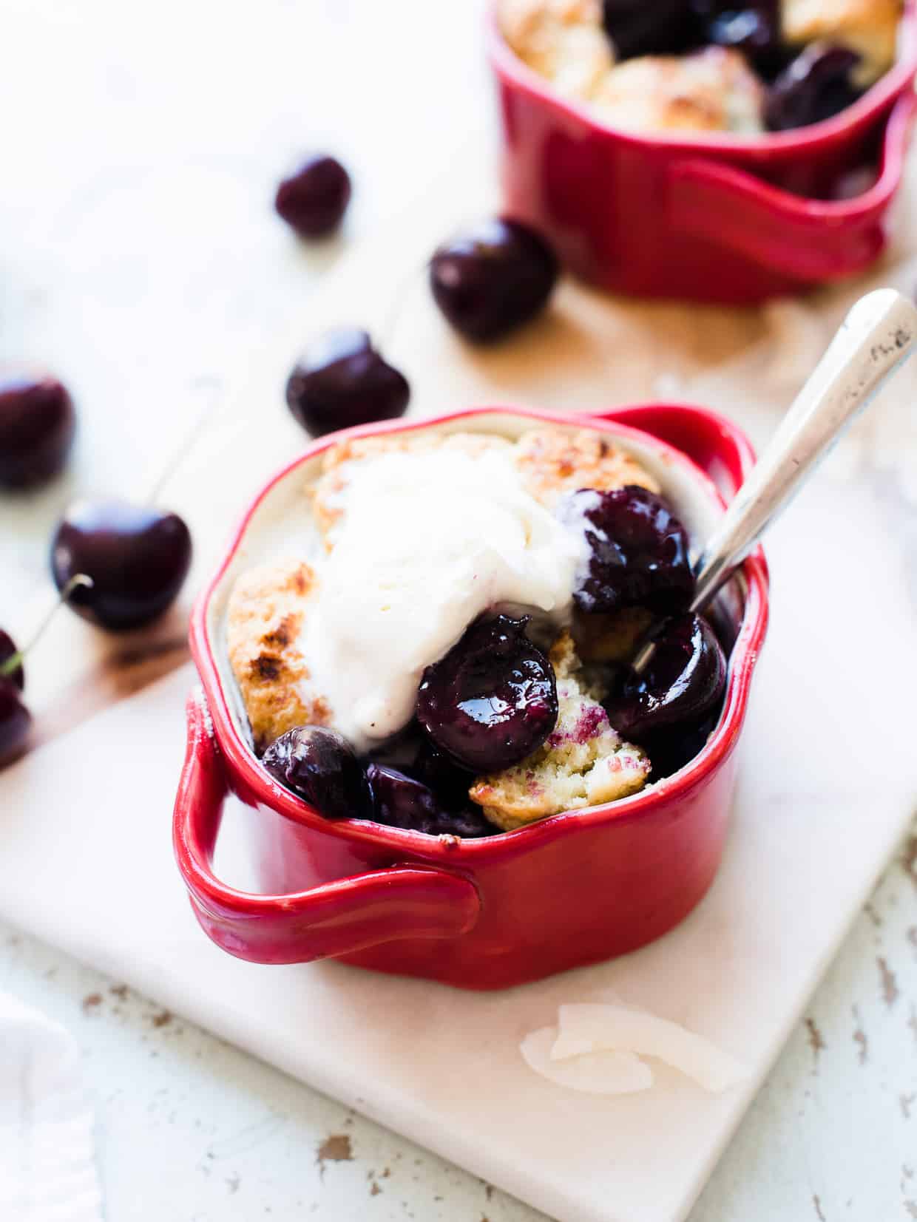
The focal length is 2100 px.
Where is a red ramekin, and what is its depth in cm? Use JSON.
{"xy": [452, 875], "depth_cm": 34.7}
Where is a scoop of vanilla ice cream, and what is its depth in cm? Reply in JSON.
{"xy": [426, 578], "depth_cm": 35.7}
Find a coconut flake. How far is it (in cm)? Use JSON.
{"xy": [641, 1041], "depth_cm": 38.0}
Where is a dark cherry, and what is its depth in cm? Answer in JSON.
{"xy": [489, 697], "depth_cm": 34.7}
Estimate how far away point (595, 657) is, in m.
0.38
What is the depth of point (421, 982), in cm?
38.9
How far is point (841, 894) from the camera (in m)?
0.40
